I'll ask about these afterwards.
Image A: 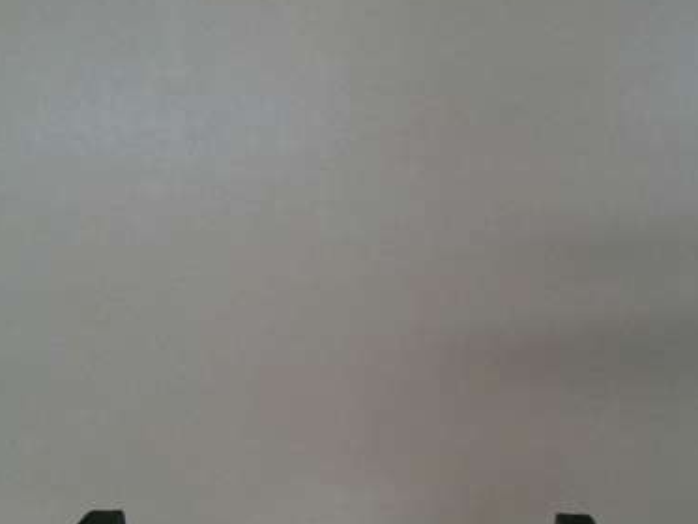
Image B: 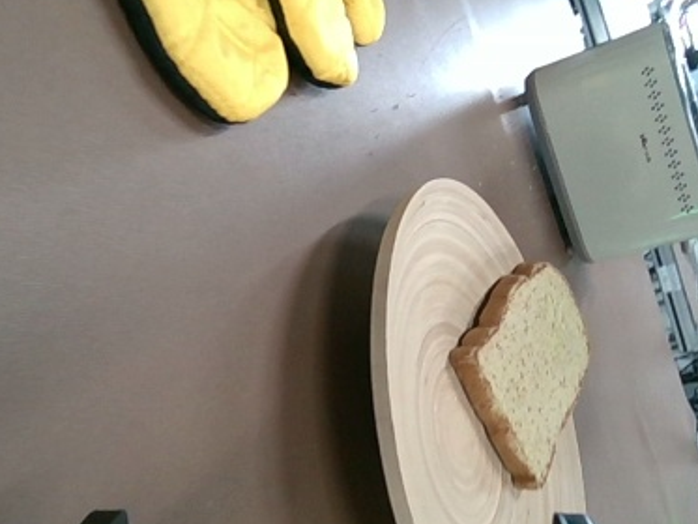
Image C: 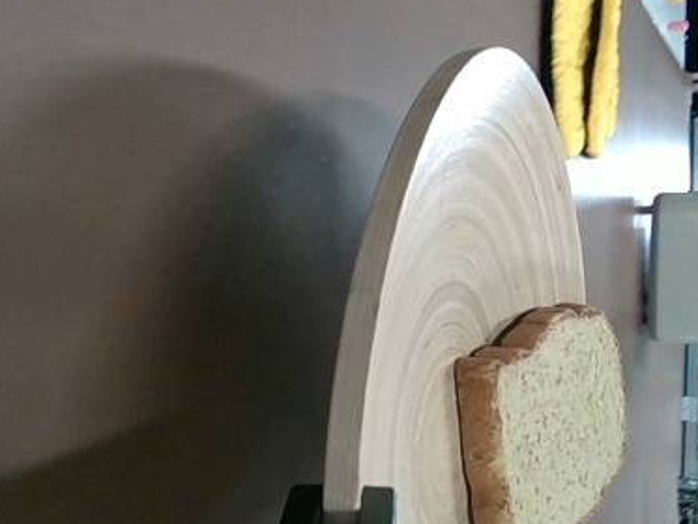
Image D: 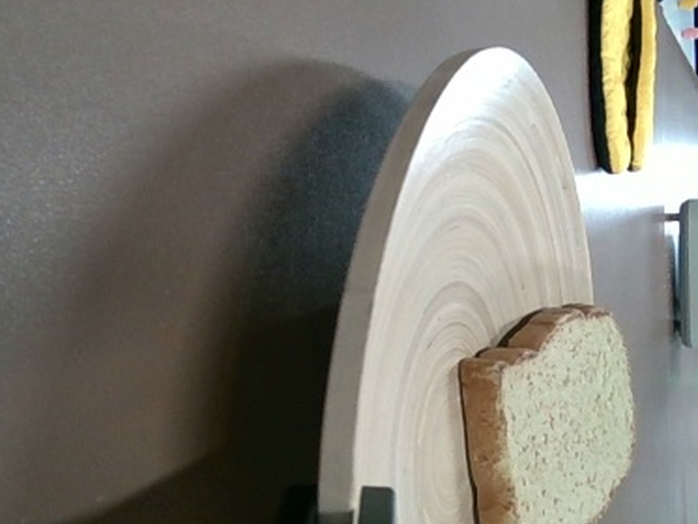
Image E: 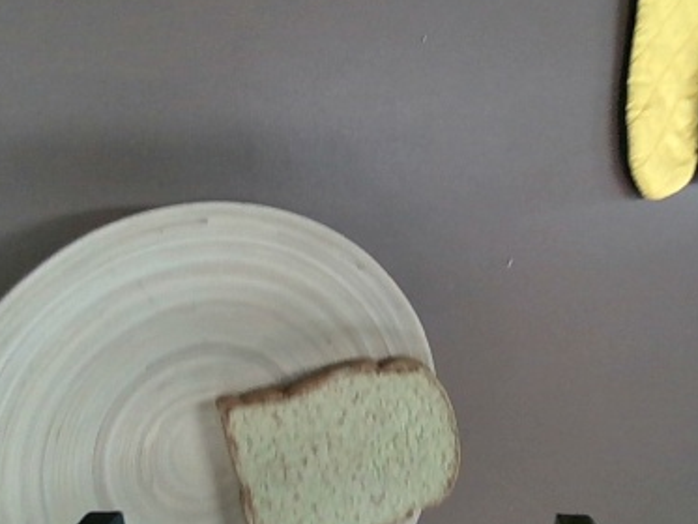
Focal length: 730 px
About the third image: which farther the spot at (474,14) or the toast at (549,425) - the spot at (474,14)
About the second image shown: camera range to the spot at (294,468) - 31 cm
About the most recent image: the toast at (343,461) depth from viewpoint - 45 cm
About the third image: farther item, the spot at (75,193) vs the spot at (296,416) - the spot at (296,416)
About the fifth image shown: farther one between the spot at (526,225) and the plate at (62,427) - the spot at (526,225)
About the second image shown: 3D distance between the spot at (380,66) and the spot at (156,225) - 28 cm
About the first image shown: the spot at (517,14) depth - 59 cm
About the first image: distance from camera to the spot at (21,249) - 65 cm
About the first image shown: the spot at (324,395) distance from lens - 65 cm
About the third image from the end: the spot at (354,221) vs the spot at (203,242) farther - the spot at (354,221)
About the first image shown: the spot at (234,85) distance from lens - 62 cm
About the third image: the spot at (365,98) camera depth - 35 cm
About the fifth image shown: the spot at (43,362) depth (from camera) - 37 cm
